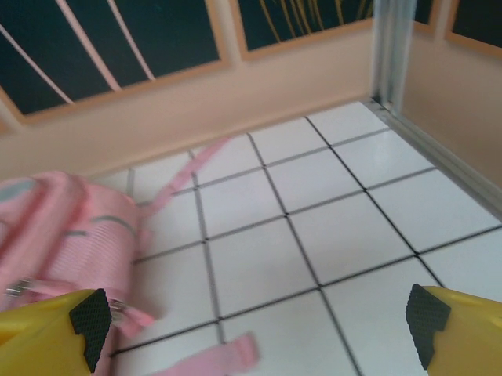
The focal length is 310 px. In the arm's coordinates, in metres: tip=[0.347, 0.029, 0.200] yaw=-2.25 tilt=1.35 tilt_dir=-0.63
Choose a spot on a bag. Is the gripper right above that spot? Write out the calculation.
Bag: at (59, 235)
Spot straight below the gripper: below the image
Gap right in the image: about -0.217 m
Gap up in the image: about 0.155 m
Image right, in the arm's axes = (cos(yaw), sin(yaw)) = (cos(-2.25), sin(-2.25)) = (-0.628, -0.778)
Image up, in the arm's axes = (-sin(yaw), cos(yaw)) = (0.778, -0.628)
Move = gap right * image right + gap up * image up = -0.217 * (-0.628, -0.778) + 0.155 * (0.778, -0.628) = (0.257, 0.071) m
New position = tip + move = (0.347, 0.029) + (0.257, 0.071) = (0.604, 0.100) m
Length of the move = sqrt(0.257^2 + 0.071^2) = 0.267 m
Lined up (within 0.02 m)? 0.267 >= 0.02, so no
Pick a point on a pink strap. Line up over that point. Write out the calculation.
Pink strap: at (188, 168)
Spot straight below the gripper: below the image
Gap right in the image: about -0.136 m
Gap up in the image: about 0.332 m
Image right, in the arm's axes = (cos(yaw), sin(yaw)) = (cos(-2.25), sin(-2.25)) = (-0.628, -0.778)
Image up, in the arm's axes = (-sin(yaw), cos(yaw)) = (0.778, -0.628)
Move = gap right * image right + gap up * image up = -0.136 * (-0.628, -0.778) + 0.332 * (0.778, -0.628) = (0.344, -0.103) m
New position = tip + move = (0.347, 0.029) + (0.344, -0.103) = (0.691, -0.074) m
Length of the move = sqrt(0.344^2 + (-0.103)^2) = 0.359 m
Already lined up (within 0.02 m)? 0.359 >= 0.02, so no
